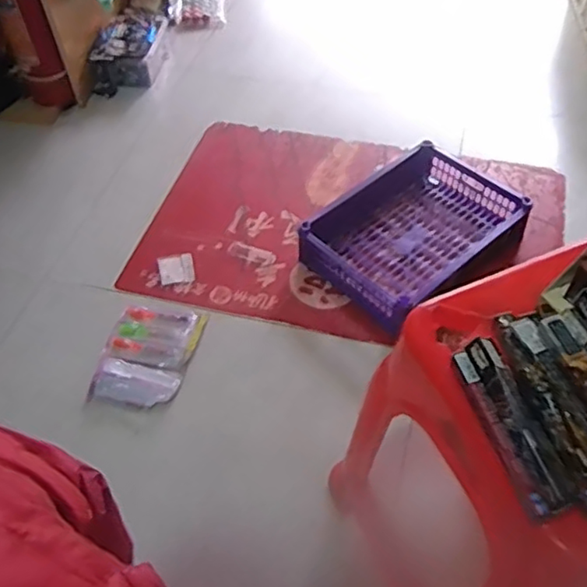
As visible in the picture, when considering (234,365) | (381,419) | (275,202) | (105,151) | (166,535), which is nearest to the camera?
(381,419)

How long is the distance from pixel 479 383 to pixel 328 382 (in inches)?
23.94

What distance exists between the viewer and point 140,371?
1167mm

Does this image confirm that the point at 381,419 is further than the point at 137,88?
No

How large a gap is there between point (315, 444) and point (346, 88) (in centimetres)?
113.6

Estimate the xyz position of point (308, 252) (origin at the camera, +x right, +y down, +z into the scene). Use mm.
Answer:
(33, -88, 1328)

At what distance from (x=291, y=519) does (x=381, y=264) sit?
0.552 meters

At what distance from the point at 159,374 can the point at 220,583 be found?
1.280ft

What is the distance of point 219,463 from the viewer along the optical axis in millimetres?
1078

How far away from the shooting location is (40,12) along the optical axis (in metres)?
1.551

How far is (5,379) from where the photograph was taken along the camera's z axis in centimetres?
115.5

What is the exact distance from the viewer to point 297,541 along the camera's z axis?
981 mm

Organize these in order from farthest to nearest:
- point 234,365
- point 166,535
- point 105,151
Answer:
point 105,151, point 234,365, point 166,535

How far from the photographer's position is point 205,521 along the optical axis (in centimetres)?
102.0

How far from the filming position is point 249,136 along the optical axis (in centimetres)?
165.5

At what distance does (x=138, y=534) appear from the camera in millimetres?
1005

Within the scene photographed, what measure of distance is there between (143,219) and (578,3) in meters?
1.502

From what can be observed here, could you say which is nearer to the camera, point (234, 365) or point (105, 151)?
point (234, 365)

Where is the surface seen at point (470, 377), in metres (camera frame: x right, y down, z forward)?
(0.160, 0.076, 0.556)

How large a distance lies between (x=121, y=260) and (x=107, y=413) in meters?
0.396

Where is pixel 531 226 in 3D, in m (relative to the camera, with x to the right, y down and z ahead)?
(0.516, -0.144, 1.337)

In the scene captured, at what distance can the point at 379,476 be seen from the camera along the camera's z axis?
1.092m

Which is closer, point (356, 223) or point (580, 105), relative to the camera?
point (356, 223)
